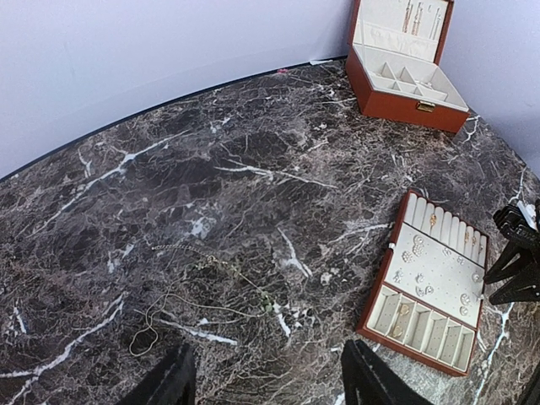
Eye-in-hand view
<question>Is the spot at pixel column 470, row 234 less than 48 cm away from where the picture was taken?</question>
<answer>yes</answer>
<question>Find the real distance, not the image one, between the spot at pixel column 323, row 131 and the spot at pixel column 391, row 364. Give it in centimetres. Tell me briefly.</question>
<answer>About 35.2 cm.</answer>
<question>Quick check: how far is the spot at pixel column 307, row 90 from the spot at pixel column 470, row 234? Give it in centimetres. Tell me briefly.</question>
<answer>37.6 cm</answer>
